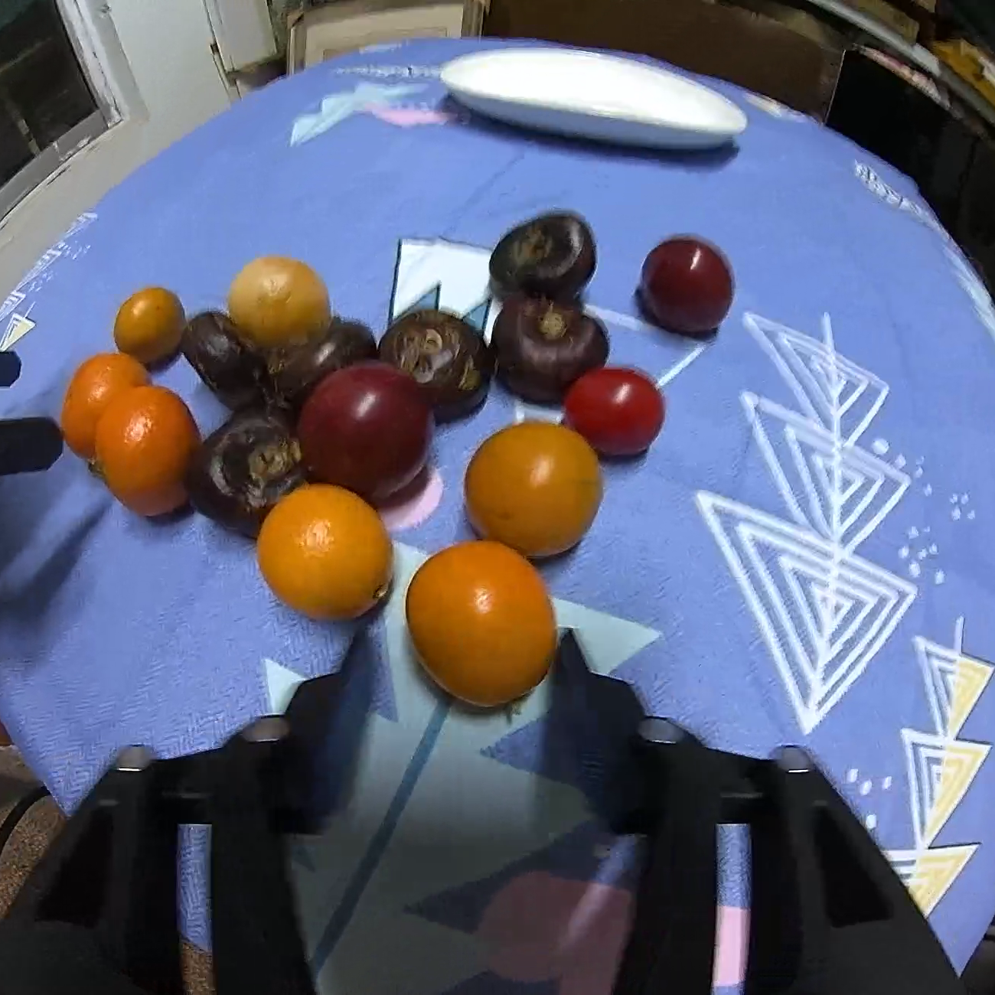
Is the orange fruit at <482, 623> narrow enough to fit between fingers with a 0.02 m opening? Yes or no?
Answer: no
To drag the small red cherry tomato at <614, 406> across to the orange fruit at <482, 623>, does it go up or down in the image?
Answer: down
